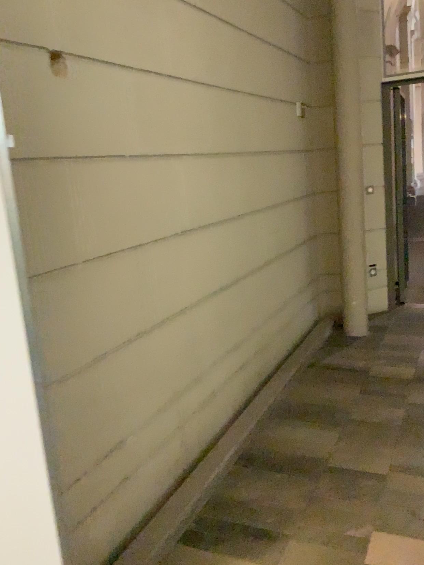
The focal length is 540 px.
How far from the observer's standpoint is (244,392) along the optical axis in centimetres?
363

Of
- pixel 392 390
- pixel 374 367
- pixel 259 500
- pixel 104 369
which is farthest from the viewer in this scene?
pixel 374 367

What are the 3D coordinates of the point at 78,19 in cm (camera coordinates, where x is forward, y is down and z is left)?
(205, -100, 51)

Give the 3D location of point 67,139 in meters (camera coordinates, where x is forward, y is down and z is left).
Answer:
(2.03, -0.54, 0.54)

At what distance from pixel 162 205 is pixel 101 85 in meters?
0.66

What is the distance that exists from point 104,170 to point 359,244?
2880 millimetres

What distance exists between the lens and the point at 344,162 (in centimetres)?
440

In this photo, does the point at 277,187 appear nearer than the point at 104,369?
No

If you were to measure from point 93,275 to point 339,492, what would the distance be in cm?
151

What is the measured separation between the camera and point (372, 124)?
4331 millimetres

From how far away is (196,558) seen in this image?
7.28 feet

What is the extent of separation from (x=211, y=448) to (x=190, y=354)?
0.54 m

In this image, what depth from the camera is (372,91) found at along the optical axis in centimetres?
428

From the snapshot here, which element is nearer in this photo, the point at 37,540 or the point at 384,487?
the point at 37,540

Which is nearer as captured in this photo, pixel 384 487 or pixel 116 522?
pixel 116 522

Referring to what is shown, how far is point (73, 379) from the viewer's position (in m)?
2.09

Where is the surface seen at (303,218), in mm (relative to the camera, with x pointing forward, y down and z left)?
(4785, -565, -810)

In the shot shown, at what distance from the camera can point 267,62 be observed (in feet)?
12.9

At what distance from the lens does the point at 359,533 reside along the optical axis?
2.27m

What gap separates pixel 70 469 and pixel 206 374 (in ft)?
3.79

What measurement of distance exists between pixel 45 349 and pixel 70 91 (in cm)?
96

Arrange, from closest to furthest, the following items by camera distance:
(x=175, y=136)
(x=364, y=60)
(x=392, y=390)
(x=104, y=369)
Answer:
(x=104, y=369) < (x=175, y=136) < (x=392, y=390) < (x=364, y=60)

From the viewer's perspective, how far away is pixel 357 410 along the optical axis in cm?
333
